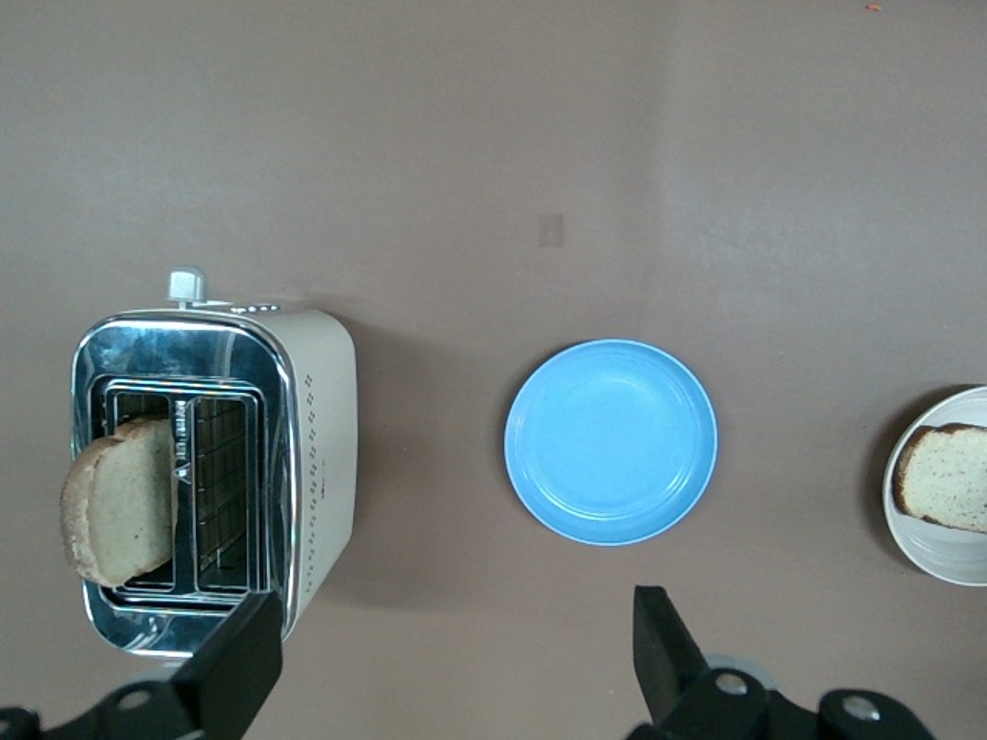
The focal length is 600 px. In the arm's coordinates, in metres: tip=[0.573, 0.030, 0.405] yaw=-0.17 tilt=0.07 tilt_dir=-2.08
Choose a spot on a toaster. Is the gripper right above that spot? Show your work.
Toaster: at (252, 384)
Spot straight below the gripper: (498, 375)
Error right in the picture ≈ -0.155 m
Error up in the picture ≈ 0.025 m
Picture right, in the arm's axes = (cos(yaw), sin(yaw)) = (cos(-0.17), sin(-0.17)) = (0.986, -0.169)
Picture up, in the arm's axes = (-sin(yaw), cos(yaw)) = (0.169, 0.986)
Move = error right · picture right + error up · picture up = -0.155 · (0.986, -0.169) + 0.025 · (0.169, 0.986) = (-0.149, 0.051) m
Target = tip + move = (0.573, 0.030) + (-0.149, 0.051) = (0.424, 0.081) m
Distance to move = √((-0.149)² + 0.051²) = 0.157 m
Lined up (within 0.02 m)? 0.157 ≥ 0.02, so no
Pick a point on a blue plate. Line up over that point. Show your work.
Blue plate: at (611, 423)
Spot straight below the gripper: (498, 375)
Error right in the picture ≈ 0.107 m
Error up in the picture ≈ -0.046 m
Picture right, in the arm's axes = (cos(yaw), sin(yaw)) = (cos(-0.17), sin(-0.17)) = (0.986, -0.169)
Picture up, in the arm's axes = (-sin(yaw), cos(yaw)) = (0.169, 0.986)
Move = error right · picture right + error up · picture up = 0.107 · (0.986, -0.169) + (-0.046) · (0.169, 0.986) = (0.098, -0.063) m
Target = tip + move = (0.573, 0.030) + (0.098, -0.063) = (0.671, -0.033) m
Distance to move = √(0.098² + (-0.063)²) = 0.117 m
Lined up to begin with (within 0.02 m)? 0.117 ≥ 0.02, so no
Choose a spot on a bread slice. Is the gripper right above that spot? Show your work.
Bread slice: at (117, 494)
Spot straight below the gripper: (498, 375)
Error right in the picture ≈ -0.239 m
Error up in the picture ≈ -0.041 m
Picture right, in the arm's axes = (cos(yaw), sin(yaw)) = (cos(-0.17), sin(-0.17)) = (0.986, -0.169)
Picture up, in the arm's axes = (-sin(yaw), cos(yaw)) = (0.169, 0.986)
Move = error right · picture right + error up · picture up = -0.239 · (0.986, -0.169) + (-0.041) · (0.169, 0.986) = (-0.243, 0.000) m
Target = tip + move = (0.573, 0.030) + (-0.243, 0.000) = (0.330, 0.030) m
Distance to move = √((-0.243)² + 0.000²) = 0.243 m
Lined up (within 0.02 m)? 0.243 ≥ 0.02, so no
